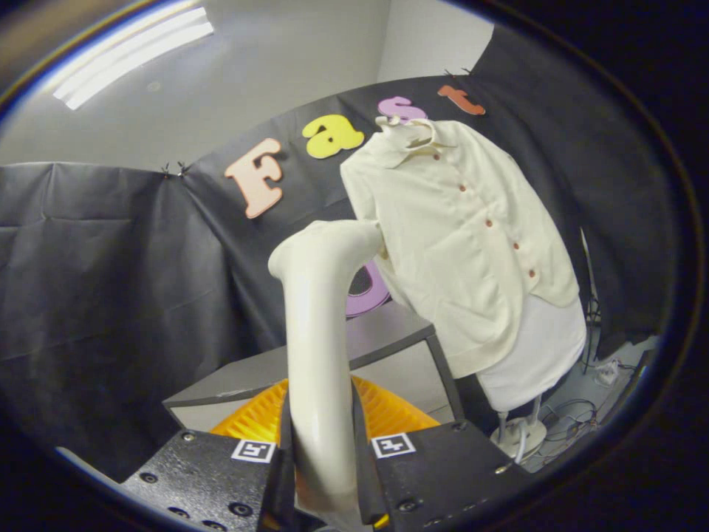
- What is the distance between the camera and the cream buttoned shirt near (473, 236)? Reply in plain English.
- From the lens, the cream buttoned shirt near (473, 236) is about 0.433m away.
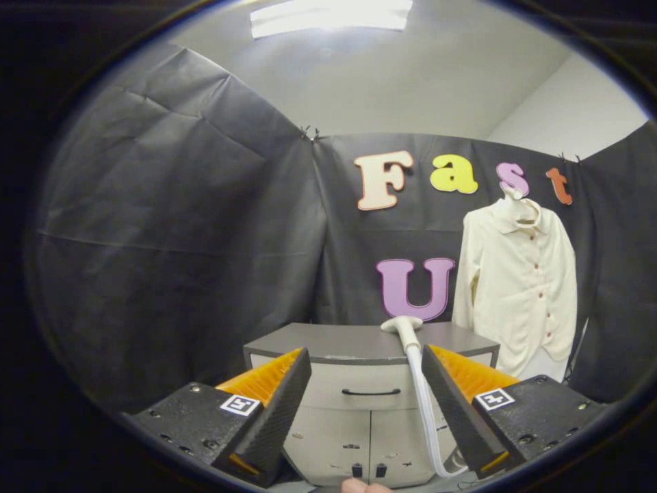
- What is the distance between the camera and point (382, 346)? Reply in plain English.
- From the lens, point (382, 346) is about 0.408m away.
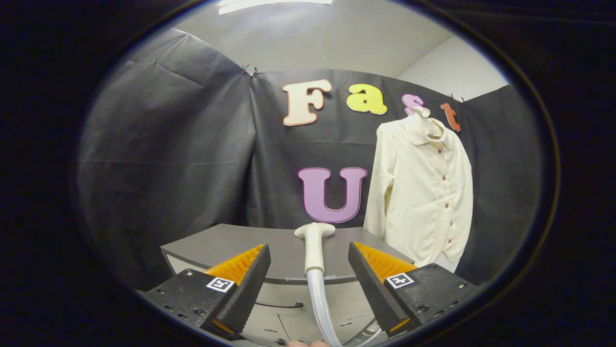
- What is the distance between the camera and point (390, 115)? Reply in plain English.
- From the lens, point (390, 115) is about 0.719m away.
